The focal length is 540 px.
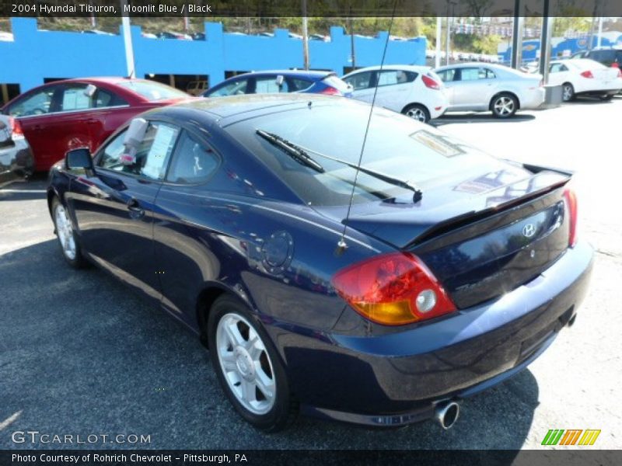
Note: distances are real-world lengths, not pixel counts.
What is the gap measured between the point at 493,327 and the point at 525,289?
1.03 ft

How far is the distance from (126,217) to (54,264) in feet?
6.18

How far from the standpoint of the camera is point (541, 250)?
246cm

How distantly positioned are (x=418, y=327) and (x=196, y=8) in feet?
100

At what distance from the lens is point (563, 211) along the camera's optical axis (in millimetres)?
2658

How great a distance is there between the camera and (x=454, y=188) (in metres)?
2.52

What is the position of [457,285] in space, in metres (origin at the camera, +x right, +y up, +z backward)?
(0.57, -0.20, -2.12)

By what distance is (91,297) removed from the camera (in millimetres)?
4133

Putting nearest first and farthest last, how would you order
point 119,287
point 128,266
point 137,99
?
point 128,266 → point 119,287 → point 137,99

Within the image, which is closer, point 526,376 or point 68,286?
point 526,376

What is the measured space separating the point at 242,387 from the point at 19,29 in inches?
760

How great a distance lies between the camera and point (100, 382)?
9.86ft

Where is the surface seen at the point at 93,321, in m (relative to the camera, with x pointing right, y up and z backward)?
(-1.49, -0.60, -3.73)

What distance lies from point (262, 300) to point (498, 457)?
121 centimetres

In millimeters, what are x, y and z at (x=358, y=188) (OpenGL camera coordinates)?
(223, 208, -2541)

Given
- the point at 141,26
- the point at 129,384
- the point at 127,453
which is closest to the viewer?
the point at 127,453

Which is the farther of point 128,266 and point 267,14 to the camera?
point 267,14

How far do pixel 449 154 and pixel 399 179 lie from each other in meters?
0.58

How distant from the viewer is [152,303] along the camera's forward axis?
10.9ft

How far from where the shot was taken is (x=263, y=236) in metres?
2.35

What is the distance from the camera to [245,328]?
2.58m

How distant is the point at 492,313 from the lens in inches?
84.7
